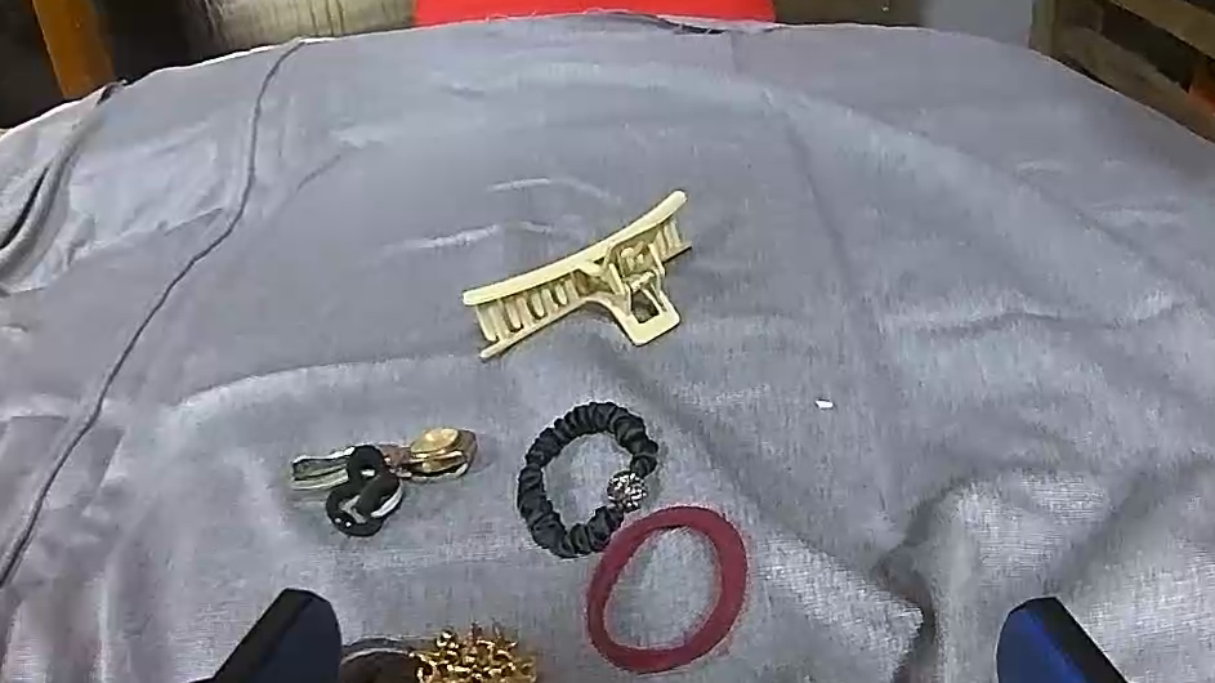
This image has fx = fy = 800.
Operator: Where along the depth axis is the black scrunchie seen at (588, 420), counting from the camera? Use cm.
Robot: 29.1 cm.
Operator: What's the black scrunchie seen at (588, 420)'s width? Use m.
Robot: 0.056 m.
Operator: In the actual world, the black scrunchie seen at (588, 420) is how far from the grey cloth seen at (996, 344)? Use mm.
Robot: 178 mm.
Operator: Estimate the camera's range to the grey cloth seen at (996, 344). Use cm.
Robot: 32.4 cm.
